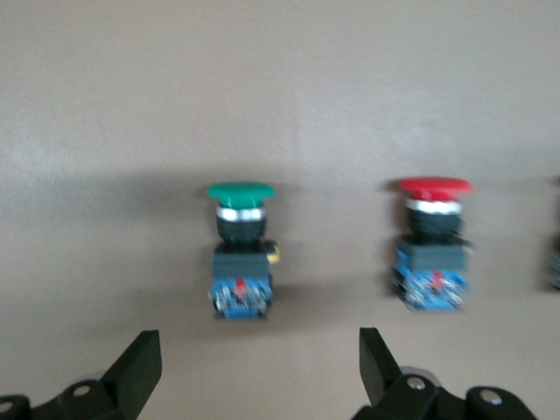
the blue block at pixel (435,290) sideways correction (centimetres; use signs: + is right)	10.1
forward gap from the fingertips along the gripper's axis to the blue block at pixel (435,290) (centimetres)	3.3
